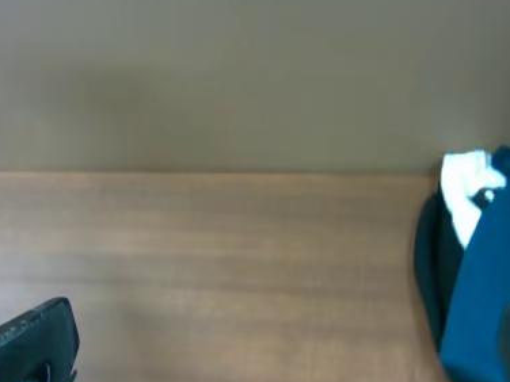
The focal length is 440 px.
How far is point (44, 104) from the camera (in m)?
0.619
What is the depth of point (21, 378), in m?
0.075
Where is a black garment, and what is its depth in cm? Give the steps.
Pixel: (438, 252)
Edges: (415, 270), (457, 270)
Apparent size = 457 - 415 = 42 px
Physical size ~ 4.1 cm
Distance = focal length * physical size / apparent size = 440 * 4.1 / 42 = 43.0 cm
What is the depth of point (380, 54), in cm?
54.4
